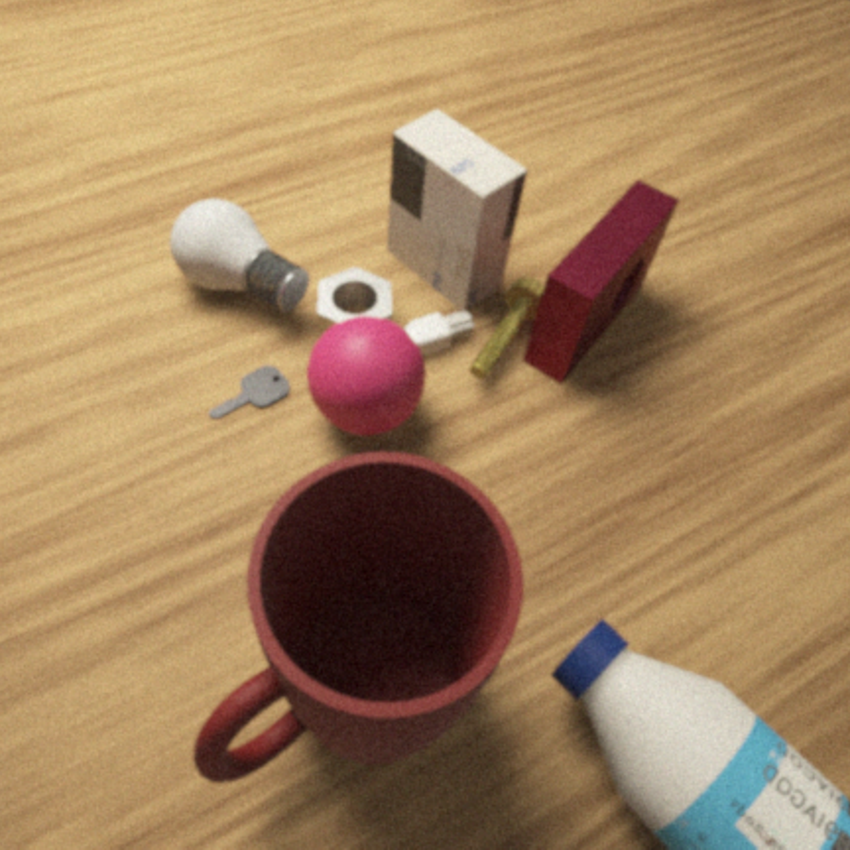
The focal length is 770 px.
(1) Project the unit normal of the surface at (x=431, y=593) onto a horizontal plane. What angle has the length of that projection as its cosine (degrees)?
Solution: 6 deg
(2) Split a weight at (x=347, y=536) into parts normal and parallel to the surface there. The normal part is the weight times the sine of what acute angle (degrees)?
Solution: 4 deg
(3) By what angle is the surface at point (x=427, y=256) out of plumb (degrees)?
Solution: 0 deg
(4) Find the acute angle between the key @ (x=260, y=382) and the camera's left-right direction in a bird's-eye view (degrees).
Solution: 38 deg
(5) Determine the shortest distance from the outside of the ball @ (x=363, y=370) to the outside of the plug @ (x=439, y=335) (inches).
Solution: 0.7 inches
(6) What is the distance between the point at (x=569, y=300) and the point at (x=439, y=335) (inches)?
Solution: 2.9 inches
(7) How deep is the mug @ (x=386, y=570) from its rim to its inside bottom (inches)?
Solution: 4.1 inches
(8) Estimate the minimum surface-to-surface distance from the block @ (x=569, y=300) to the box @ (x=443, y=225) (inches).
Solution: 1.5 inches
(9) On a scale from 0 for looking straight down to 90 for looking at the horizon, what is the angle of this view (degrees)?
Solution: 33 deg
